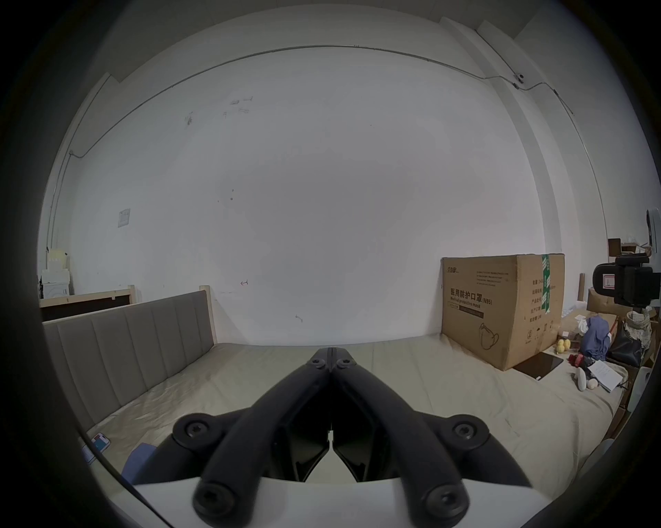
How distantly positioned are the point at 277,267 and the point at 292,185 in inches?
19.94

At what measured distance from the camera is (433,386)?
57.1 centimetres

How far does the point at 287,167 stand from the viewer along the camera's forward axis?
3.658 ft

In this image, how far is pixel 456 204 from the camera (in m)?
1.134

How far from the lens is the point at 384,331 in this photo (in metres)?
1.126

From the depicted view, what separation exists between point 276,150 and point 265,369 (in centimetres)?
128.8

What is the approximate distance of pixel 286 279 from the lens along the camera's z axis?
1.117 m

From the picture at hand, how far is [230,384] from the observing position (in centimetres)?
63.7

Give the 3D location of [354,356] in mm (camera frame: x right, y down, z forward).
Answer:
(121, 470, 918)

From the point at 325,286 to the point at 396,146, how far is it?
104.8 cm

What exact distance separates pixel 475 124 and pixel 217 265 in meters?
2.400

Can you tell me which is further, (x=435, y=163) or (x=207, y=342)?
(x=435, y=163)

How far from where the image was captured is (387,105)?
1125mm

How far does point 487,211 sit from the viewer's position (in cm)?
113.8

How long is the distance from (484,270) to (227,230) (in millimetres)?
1446

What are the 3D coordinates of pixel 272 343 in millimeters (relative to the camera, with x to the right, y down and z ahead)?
(-364, 489, 1113)

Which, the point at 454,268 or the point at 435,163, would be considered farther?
the point at 435,163

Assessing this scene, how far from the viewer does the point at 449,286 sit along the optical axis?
3.453 ft

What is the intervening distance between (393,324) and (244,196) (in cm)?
123.4

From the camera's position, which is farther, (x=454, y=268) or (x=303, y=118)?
(x=303, y=118)

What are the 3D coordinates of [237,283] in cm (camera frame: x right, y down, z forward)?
(-57.5, 11.9, 111.0)
